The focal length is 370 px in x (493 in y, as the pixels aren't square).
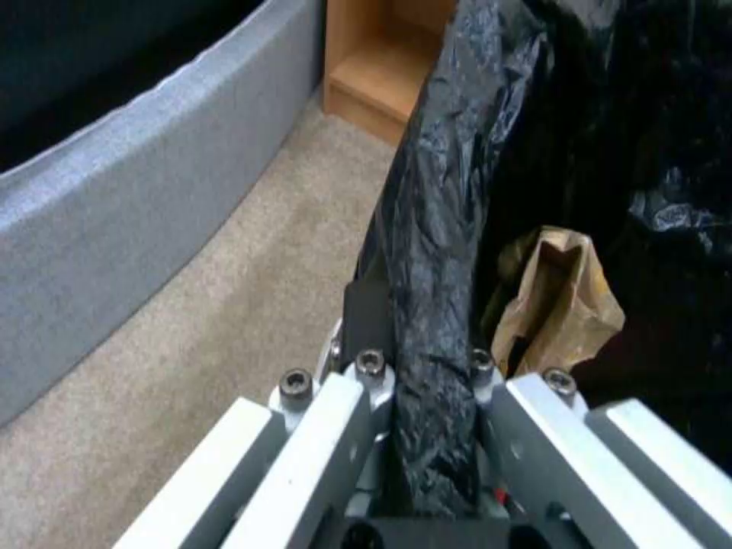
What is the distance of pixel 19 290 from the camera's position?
1.177 feet

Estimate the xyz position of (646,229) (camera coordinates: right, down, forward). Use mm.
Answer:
(141, -16, 187)

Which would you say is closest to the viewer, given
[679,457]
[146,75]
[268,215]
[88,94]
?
[679,457]

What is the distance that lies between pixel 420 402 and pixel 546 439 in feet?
0.092

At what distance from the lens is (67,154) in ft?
1.211

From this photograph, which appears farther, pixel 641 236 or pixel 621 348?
pixel 621 348

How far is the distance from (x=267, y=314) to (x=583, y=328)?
413 millimetres

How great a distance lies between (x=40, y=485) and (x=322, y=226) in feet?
1.396

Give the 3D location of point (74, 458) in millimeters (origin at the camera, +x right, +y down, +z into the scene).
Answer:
(-321, 154, 403)

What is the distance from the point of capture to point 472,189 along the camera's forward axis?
0.109 meters

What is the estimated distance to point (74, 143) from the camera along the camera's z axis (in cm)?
37.5

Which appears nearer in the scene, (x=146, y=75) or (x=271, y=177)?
(x=146, y=75)

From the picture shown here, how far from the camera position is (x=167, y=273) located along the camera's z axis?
51.8cm

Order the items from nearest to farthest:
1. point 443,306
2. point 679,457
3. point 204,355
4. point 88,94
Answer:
1. point 679,457
2. point 443,306
3. point 88,94
4. point 204,355

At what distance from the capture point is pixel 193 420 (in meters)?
0.442

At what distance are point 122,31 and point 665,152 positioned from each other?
0.479 meters

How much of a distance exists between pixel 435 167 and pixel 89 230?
42.4 cm

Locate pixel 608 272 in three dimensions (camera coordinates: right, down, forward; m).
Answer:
(0.135, 0.000, 0.207)

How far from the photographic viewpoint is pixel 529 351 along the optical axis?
229 millimetres

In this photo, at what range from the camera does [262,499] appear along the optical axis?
0.062 m

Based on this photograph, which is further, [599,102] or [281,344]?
[281,344]

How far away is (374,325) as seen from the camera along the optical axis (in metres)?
0.105

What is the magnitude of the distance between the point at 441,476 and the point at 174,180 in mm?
478
